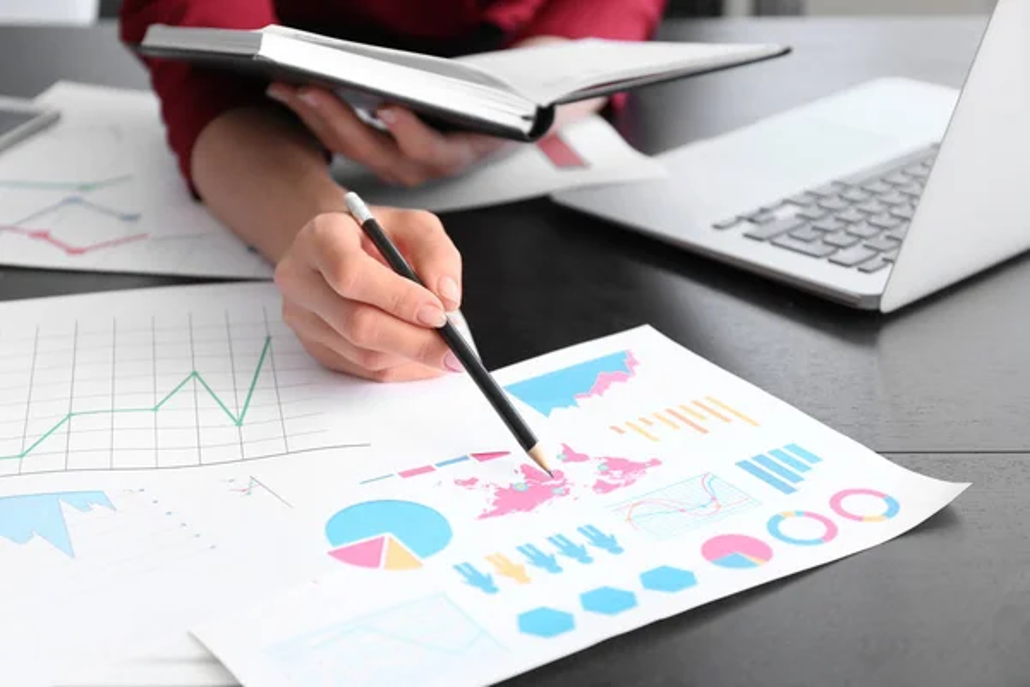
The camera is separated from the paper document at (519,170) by 107.0 centimeters.
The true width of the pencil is 0.6 centimeters.
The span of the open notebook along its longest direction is 30.7 centimeters.
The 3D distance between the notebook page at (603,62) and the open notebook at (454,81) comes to 9.0 centimeters.
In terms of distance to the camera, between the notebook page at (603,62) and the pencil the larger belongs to the notebook page.
